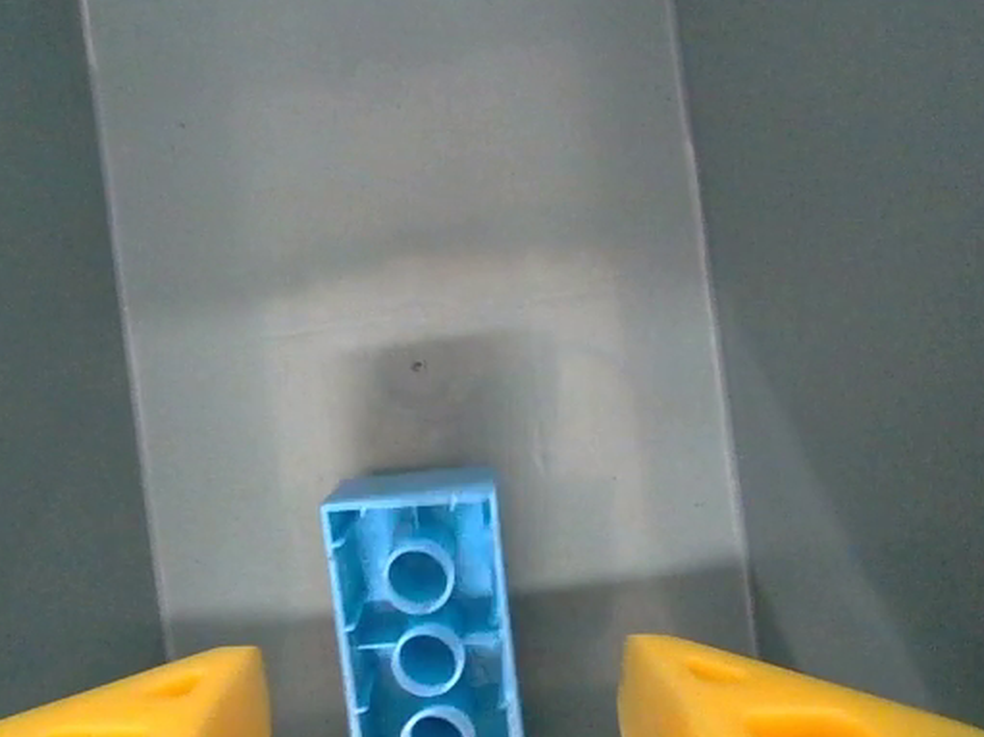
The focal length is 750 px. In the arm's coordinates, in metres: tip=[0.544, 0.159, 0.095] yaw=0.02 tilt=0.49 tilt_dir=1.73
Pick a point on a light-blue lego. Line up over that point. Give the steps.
Light-blue lego: at (428, 651)
Going straight down, the gripper lands at: (458, 596)
Error right in the image ≈ -0.006 m
Error up in the image ≈ -0.011 m
Image right, in the arm's axes = (cos(yaw), sin(yaw)) = (cos(0.02), sin(0.02)) = (1.000, 0.020)
Image up, in the arm's axes = (-sin(yaw), cos(yaw)) = (-0.020, 1.000)
Move = error right · image right + error up · image up = -0.006 · (1.000, 0.020) + (-0.011) · (-0.020, 1.000) = (-0.006, -0.011) m
New position = tip + move = (0.544, 0.159) + (-0.006, -0.011) = (0.538, 0.148) m
Length of the move = √((-0.006)² + (-0.011)²) = 0.013 m
Lined up before the move (within 0.02 m)? 0.013 < 0.02, so yes
